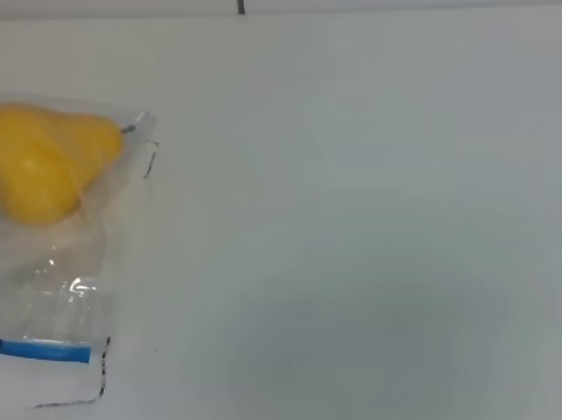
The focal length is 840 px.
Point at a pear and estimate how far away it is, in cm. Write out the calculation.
Location: (35, 156)
Opposite edges: (33, 222), (51, 109)
Size in the image = √((51 - 33)² + (222 - 109)²) = 114 px
Real size ≈ 7.1 cm
Distance = focal length · real size / size in the image = 840 · 7.1 / 114 = 52.3 cm
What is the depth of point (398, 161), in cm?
57.3
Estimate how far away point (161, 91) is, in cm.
64.8
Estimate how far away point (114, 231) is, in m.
0.545
